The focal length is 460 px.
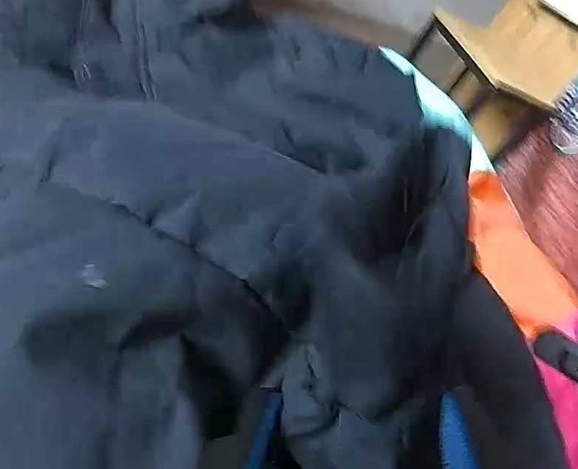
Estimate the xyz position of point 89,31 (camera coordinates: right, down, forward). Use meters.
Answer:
(-0.167, -0.167, 0.320)

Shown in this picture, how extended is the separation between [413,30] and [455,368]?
212.6cm

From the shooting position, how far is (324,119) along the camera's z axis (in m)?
0.367

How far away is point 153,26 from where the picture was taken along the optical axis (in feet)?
1.131

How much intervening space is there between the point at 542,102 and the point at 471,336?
0.895 m

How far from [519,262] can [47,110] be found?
0.403 m

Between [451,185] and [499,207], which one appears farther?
[499,207]

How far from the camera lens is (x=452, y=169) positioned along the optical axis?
13.96 inches

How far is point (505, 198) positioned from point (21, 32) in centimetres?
50.3

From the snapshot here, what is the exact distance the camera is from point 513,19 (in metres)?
1.178

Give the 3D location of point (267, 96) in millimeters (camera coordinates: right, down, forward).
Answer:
(-20, -112, 358)

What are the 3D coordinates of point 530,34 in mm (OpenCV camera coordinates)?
(688, -621, 1126)

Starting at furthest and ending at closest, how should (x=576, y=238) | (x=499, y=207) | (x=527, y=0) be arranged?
(x=527, y=0)
(x=576, y=238)
(x=499, y=207)

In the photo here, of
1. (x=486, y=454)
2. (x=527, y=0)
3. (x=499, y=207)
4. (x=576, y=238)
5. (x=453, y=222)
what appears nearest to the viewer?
(x=486, y=454)

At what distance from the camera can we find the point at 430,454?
191 mm

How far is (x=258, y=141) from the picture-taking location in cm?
33.2

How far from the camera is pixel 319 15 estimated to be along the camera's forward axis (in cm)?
172.8

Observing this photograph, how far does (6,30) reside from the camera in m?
0.287

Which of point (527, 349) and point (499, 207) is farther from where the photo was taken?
point (499, 207)

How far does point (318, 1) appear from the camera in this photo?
1804mm

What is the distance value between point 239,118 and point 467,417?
286mm

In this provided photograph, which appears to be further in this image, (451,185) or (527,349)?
(451,185)

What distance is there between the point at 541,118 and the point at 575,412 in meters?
0.919
